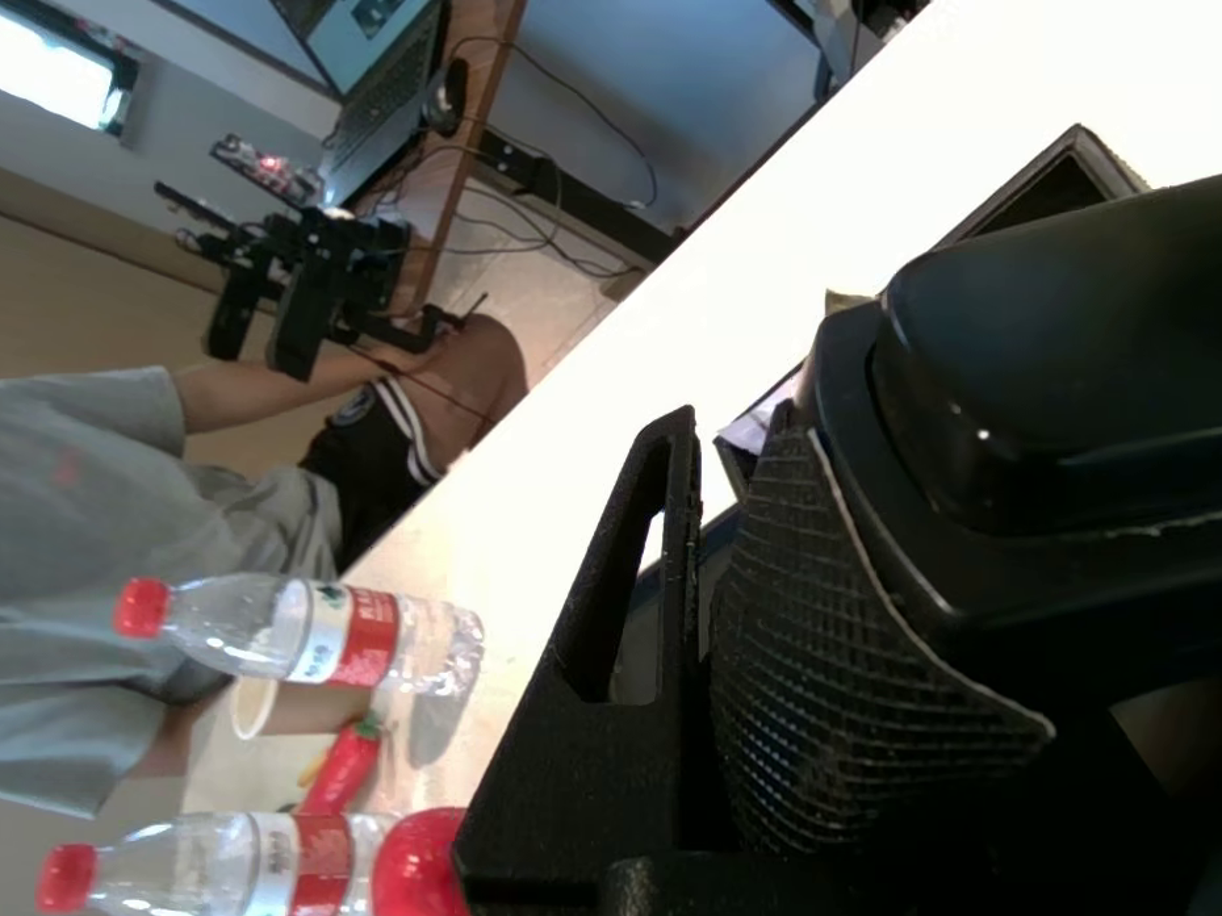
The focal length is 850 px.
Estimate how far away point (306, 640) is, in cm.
51.2
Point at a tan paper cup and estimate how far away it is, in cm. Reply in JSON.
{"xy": [277, 707], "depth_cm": 60.4}
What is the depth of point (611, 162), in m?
1.771
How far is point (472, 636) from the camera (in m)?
0.589
